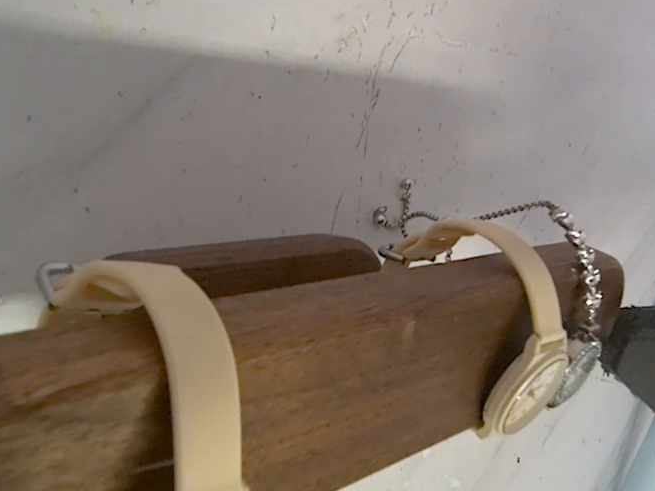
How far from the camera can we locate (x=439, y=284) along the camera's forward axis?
180 millimetres

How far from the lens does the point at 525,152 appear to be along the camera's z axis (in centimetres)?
37.0

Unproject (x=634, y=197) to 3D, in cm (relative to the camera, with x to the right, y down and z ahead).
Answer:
(21.5, -3.0, 48.1)

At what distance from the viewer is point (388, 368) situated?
16.5 cm

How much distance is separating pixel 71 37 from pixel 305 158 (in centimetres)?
9.4

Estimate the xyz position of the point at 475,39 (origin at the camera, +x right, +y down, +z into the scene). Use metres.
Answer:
(0.069, -0.090, 0.328)

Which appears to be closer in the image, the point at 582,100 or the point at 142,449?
the point at 142,449

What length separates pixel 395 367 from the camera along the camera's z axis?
6.60 inches

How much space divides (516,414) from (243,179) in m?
0.116

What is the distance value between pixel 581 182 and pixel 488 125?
11.0cm

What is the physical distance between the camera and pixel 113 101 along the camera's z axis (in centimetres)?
20.0

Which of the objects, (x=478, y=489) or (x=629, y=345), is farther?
(x=478, y=489)

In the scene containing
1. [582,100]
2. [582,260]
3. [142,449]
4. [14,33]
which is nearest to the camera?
[142,449]

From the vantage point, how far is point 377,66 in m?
0.280

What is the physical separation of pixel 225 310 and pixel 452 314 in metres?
0.070

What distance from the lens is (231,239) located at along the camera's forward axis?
233mm

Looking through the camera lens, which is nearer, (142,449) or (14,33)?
(142,449)

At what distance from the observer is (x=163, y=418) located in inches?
4.46

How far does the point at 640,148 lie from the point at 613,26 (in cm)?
9.0

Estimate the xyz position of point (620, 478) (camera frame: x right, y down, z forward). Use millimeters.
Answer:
(228, 172, 519)

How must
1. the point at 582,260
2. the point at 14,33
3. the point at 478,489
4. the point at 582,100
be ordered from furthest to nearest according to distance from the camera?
1. the point at 582,100
2. the point at 478,489
3. the point at 582,260
4. the point at 14,33

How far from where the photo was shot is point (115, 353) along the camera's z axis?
108 millimetres

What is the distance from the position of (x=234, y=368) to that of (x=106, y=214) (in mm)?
100
